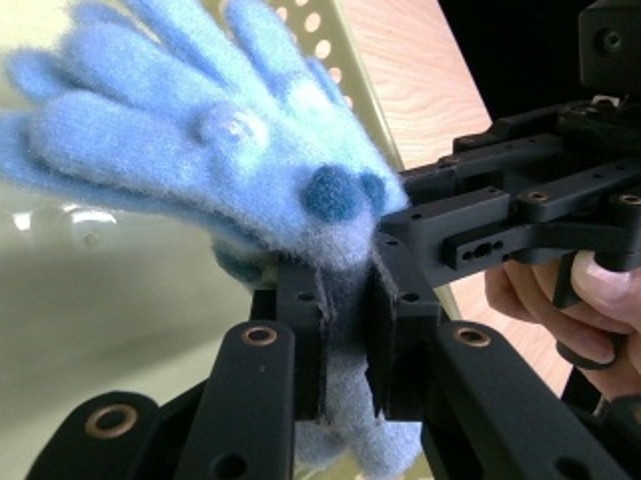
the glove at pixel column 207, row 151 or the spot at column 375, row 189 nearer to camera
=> The glove at pixel column 207, row 151 is closer.
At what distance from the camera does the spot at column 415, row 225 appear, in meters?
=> Its depth is about 0.105 meters.
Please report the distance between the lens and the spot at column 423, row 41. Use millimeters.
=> 547 millimeters or so.
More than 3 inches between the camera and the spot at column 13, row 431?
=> Yes.
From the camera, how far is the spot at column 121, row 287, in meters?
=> Somewhere near 0.170 meters.
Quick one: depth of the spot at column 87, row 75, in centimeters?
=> Depth: 8.1 centimeters.
